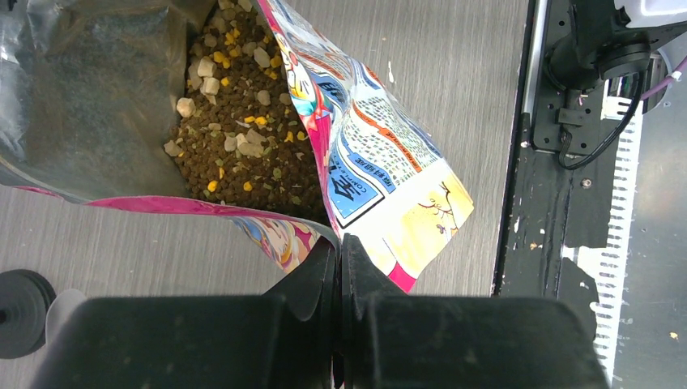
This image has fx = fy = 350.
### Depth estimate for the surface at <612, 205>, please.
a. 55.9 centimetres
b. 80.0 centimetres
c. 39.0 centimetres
c. 39.0 centimetres

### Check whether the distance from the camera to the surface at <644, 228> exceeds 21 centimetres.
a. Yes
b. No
a. Yes

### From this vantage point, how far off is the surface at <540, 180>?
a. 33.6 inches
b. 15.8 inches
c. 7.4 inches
b. 15.8 inches

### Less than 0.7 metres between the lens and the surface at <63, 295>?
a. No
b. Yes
b. Yes

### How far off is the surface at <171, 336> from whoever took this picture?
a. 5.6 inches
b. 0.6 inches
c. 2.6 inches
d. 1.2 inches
d. 1.2 inches

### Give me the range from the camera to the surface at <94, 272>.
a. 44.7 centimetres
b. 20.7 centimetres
a. 44.7 centimetres

